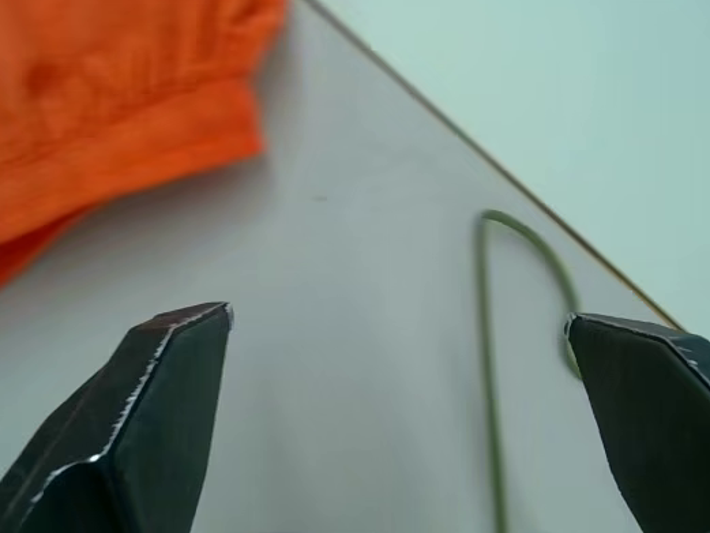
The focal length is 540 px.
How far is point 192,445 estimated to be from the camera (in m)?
0.077

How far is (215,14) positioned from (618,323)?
0.595 feet

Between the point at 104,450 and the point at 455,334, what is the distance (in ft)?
0.535

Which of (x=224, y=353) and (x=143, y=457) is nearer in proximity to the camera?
(x=143, y=457)

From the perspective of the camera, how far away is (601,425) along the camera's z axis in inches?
3.49

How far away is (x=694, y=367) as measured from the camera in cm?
6.8

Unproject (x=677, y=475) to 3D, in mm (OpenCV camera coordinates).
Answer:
(43, 28, 69)

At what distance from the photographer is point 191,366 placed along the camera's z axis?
78 millimetres

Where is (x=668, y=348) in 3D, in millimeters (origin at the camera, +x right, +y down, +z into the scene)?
(43, 11, 72)

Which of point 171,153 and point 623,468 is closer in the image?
point 623,468

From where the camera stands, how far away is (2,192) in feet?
0.515

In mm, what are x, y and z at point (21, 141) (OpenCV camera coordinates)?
(-103, -39, 166)

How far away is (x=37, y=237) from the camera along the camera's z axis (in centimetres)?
15.8

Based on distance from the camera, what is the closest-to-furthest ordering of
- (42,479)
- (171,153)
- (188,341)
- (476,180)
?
(42,479) → (188,341) → (171,153) → (476,180)

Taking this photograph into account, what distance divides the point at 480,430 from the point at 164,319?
0.141 m

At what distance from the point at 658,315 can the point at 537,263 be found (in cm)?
7.0

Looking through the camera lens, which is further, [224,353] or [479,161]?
[479,161]

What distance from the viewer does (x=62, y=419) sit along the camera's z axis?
61 mm

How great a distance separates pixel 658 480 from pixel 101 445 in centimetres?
7.2

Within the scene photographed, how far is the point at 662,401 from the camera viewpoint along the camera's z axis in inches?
2.83

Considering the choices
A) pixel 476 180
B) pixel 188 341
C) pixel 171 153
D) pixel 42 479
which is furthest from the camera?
pixel 476 180

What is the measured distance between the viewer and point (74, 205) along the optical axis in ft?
0.528

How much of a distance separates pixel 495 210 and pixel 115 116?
0.157m
